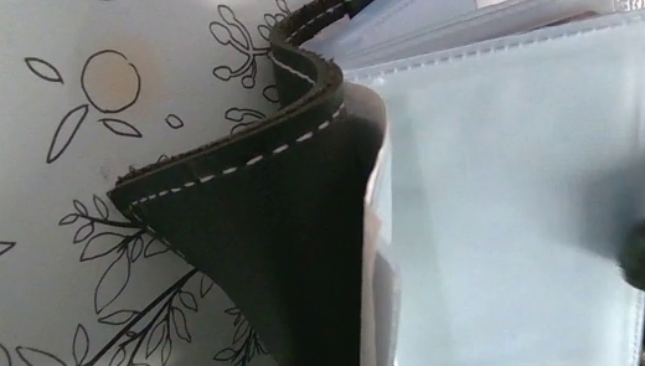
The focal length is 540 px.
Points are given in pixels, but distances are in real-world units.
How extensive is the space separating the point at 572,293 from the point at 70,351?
90 mm

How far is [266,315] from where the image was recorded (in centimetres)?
7.6

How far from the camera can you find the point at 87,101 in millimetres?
75

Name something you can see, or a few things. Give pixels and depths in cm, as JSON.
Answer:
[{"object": "card holder", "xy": [272, 226], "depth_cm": 6.7}]

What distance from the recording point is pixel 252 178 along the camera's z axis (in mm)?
65

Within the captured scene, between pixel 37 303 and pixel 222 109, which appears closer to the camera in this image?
pixel 37 303

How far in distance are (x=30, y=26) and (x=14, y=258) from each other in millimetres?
30

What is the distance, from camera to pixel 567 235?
3.91 inches

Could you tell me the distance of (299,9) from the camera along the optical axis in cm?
10.6

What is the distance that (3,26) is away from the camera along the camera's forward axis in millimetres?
66

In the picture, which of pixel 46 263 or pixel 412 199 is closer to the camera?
pixel 46 263

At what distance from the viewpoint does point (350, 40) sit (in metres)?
0.111

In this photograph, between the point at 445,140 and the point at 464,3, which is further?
the point at 464,3

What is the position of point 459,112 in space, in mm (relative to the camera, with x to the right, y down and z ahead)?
(23, -12, 90)

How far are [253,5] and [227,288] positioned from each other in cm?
5.1

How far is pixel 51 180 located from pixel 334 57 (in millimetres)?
58

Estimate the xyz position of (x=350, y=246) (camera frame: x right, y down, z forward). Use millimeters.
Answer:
(4, 8, 70)

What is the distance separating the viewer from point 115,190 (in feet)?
0.254
